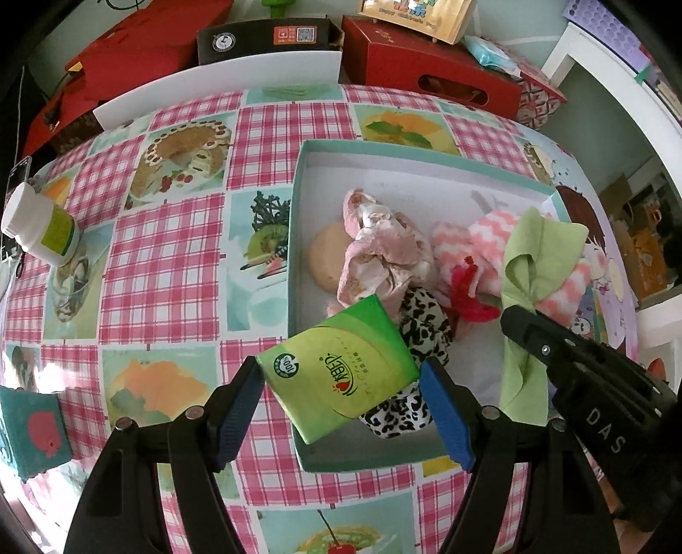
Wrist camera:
Find the distance between the point at x=317, y=422 and the camera. (in millimetres) Format: JSON
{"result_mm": 102}
Which is nearer in depth, the point at x=504, y=129 or the point at x=419, y=506? Format: JSON
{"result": "point at x=419, y=506"}
quick q: the point at x=270, y=77 under 500 mm from the cam? Format: JSON
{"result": true}
